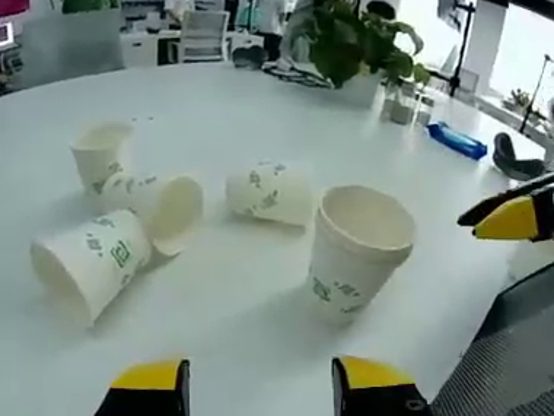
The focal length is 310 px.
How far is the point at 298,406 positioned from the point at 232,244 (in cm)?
16.7

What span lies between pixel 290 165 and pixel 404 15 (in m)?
6.13

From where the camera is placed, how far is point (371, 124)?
0.70 meters

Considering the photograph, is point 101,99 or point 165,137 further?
point 101,99

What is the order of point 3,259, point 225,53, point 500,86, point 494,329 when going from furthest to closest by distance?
point 500,86, point 225,53, point 494,329, point 3,259

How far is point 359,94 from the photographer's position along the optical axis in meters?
0.82

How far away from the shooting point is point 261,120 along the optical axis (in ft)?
1.96

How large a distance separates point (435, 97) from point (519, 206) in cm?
152.9

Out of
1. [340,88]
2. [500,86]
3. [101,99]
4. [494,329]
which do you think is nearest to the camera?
[494,329]

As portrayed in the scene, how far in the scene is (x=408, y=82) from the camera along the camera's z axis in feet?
2.40

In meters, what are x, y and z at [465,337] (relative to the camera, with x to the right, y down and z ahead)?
(0.185, 0.123, 0.238)

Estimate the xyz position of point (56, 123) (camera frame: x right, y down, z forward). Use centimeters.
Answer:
(-44.2, -17.5, 48.6)

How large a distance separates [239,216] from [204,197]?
53mm

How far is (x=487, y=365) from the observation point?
213 mm

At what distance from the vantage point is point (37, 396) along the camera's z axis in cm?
13.5

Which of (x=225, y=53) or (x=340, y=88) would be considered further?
(x=225, y=53)

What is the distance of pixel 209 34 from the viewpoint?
8.516ft

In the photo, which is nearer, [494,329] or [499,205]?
[499,205]

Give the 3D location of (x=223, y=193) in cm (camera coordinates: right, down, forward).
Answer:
(-6.4, -1.8, 37.0)

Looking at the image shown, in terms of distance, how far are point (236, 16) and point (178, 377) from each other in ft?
13.77

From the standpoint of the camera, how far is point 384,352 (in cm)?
22.2

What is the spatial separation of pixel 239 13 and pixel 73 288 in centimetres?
413.2

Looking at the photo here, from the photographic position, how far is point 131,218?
22.4 centimetres
